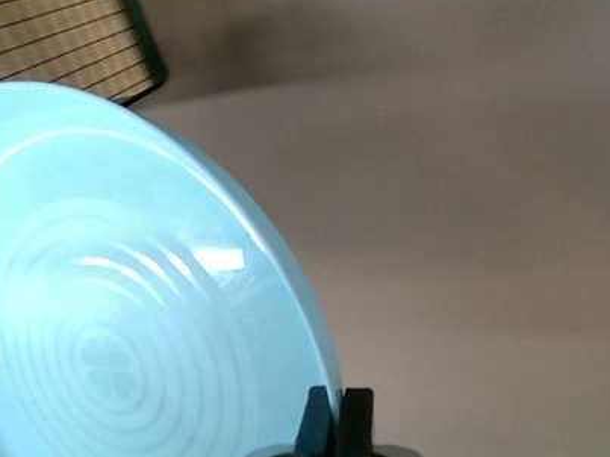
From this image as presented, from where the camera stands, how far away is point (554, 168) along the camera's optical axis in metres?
0.391

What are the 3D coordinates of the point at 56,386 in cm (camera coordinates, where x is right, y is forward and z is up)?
(-8.0, 20.3, -5.1)

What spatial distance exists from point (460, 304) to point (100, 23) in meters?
0.355

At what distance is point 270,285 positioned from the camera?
15.3cm

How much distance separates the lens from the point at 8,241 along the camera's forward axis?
7.48 inches

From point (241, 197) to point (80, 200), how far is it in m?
0.057

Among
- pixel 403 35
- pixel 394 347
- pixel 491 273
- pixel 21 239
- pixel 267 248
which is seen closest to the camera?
pixel 267 248

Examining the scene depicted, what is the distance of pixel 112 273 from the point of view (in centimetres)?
17.8

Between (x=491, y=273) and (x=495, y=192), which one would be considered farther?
(x=491, y=273)

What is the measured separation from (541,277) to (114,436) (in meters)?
0.347

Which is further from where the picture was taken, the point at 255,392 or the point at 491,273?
the point at 491,273

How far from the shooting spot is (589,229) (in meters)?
0.404

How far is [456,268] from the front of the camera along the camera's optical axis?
47.1 centimetres

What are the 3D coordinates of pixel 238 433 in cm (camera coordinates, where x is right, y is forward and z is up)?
(-1.9, 17.4, -5.9)

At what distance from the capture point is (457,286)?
480 mm

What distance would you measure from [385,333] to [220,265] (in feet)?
1.327

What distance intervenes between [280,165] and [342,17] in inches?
5.39

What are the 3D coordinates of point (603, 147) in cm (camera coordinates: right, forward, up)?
(20.0, 36.9, 5.4)

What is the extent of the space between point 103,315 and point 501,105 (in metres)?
0.297

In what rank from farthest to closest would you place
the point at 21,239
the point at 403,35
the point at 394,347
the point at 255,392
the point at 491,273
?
the point at 394,347
the point at 491,273
the point at 403,35
the point at 21,239
the point at 255,392

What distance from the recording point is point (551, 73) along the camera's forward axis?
0.357m

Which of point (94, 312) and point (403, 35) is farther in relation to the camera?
point (403, 35)

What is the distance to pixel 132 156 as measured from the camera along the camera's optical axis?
160 millimetres
